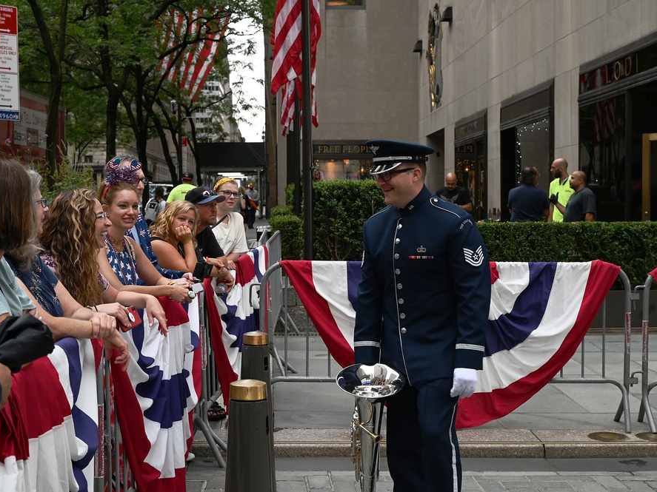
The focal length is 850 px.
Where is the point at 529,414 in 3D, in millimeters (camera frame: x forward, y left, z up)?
(7622, -1792, -1508)

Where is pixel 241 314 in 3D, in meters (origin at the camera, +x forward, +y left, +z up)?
(7.80, 0.79, -0.63)

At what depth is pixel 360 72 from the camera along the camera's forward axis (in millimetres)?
34501

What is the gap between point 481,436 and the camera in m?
6.90

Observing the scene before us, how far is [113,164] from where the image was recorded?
6464 millimetres

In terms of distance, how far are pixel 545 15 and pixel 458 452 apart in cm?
1662

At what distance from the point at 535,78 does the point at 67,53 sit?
47.0 feet

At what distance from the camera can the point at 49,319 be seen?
3929 mm

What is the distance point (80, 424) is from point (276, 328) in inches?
294

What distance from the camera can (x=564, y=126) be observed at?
1824 cm

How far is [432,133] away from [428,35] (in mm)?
3684

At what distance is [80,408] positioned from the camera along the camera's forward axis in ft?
12.8

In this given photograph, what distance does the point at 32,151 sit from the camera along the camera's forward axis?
60.3 ft

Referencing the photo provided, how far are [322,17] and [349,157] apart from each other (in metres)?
5.72

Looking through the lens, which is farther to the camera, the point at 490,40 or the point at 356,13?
the point at 356,13

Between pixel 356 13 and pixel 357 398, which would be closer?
pixel 357 398

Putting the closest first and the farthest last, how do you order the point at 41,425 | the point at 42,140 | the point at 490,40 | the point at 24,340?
the point at 24,340 → the point at 41,425 → the point at 42,140 → the point at 490,40

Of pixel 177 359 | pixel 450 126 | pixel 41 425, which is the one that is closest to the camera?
pixel 41 425

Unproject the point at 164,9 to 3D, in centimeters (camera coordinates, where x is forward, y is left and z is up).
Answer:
(2579, 497, 714)

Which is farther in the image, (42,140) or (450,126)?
(450,126)

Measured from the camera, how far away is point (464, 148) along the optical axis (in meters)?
27.8

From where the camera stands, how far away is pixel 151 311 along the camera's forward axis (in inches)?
196

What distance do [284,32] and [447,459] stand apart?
39.9ft
